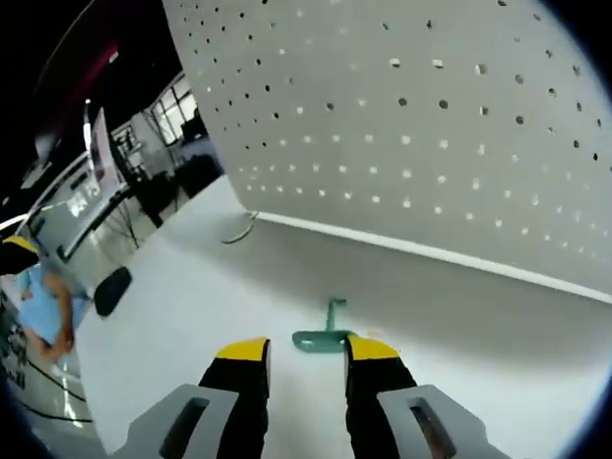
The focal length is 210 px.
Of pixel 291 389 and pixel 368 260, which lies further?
pixel 368 260

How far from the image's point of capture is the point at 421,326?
0.123 m

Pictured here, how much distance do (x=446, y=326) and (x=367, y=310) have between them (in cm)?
6.2

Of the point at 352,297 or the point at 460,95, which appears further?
the point at 352,297

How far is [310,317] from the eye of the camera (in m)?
0.154

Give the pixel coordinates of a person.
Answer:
(46,303)

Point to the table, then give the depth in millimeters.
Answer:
(202, 292), 203 millimeters

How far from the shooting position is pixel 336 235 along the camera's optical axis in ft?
0.716

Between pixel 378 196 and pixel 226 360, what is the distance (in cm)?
15.1

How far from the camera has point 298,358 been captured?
0.426ft

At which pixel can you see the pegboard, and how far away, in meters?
(433, 111), 0.096 meters

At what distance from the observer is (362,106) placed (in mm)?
120

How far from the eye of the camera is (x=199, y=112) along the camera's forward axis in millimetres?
203

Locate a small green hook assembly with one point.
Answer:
(325, 332)

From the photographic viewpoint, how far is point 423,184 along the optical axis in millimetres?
133

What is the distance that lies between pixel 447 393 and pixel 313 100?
0.218 meters

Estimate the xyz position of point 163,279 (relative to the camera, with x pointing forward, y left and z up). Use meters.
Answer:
(0.238, 0.194, -0.066)

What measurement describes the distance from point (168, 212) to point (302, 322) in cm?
322.7

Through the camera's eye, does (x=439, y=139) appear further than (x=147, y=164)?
No

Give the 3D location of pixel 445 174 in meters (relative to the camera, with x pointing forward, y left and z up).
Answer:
(0.118, -0.093, 0.038)

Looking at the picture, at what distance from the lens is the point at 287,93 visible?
0.141m
